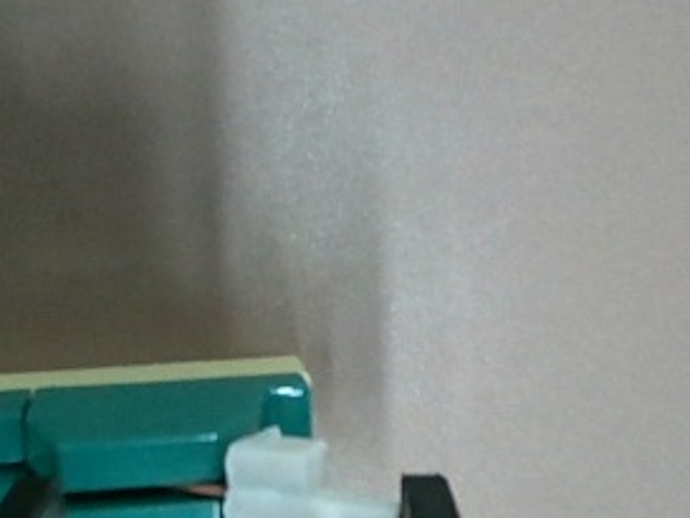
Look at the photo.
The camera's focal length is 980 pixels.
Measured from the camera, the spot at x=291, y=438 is 18.0cm away.
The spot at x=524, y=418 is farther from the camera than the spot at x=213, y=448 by 5.6cm.
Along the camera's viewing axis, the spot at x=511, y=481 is 21.9cm out.
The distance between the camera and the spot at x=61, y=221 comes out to 19.4cm.
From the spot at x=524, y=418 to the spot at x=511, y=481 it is 1.4cm.
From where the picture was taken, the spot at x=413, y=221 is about 20.8cm away.
